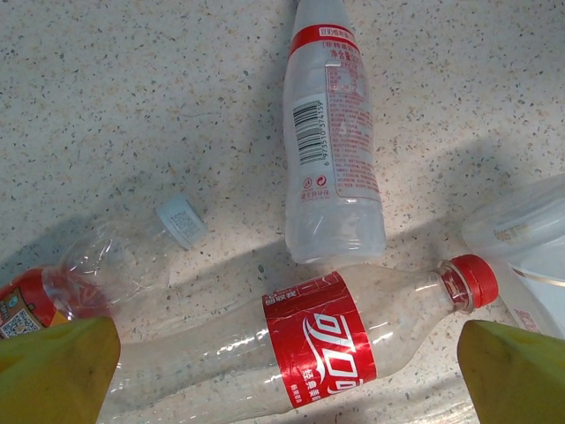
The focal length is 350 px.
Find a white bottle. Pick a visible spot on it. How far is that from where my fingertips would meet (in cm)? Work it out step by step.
Where the fingertips would meet: at (287, 337), depth ~ 9.3 cm
White bottle: at (334, 209), depth ~ 17.6 cm
Ahead = object depth - fingertip depth = 17.6 - 9.3 = 8.3 cm
Right of the fingertips ~ 2.5 cm
Down from the fingertips ~ -3.5 cm
Total distance = sqrt(ahead**2 + right**2 + down**2) = sqrt(8.3**2 + 2.5**2 + (-3.5)**2) = 9.3 cm
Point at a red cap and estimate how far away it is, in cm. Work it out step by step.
Pixel: (473, 268)
Edges: (466, 255), (490, 302)
Size in pixels = sqrt((490 - 466)**2 + (302 - 255)**2) = 53 px
Real size ~ 2.8 cm
Depth = focal length * real size / size in pixels = 350 * 2.8 / 53 = 18.5 cm
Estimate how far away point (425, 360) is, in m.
0.222
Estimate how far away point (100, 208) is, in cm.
23.7
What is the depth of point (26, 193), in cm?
23.9
